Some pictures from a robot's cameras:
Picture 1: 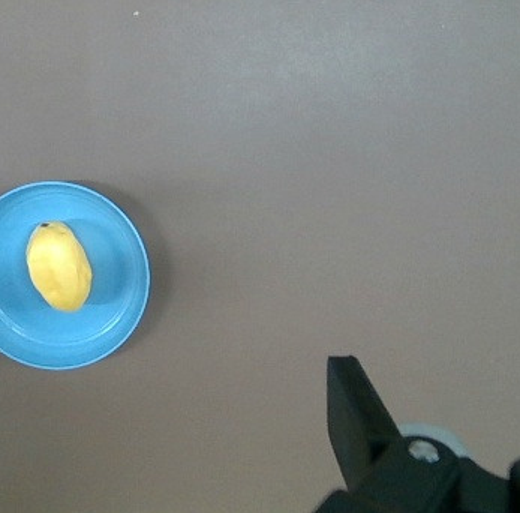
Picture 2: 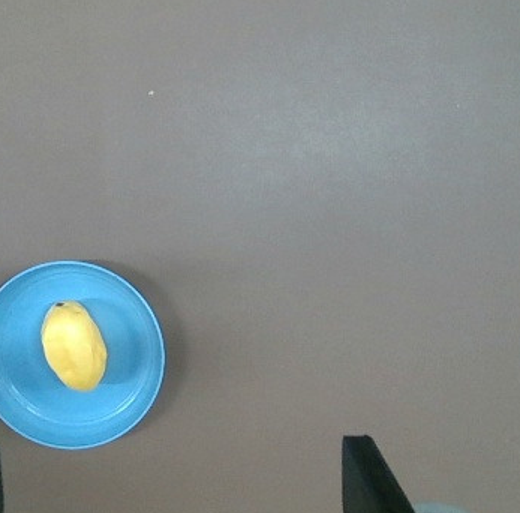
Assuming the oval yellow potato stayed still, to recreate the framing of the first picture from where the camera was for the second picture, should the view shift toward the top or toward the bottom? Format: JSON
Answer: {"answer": "toward the bottom"}
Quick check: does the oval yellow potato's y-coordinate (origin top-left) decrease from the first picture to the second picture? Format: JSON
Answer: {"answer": "no"}
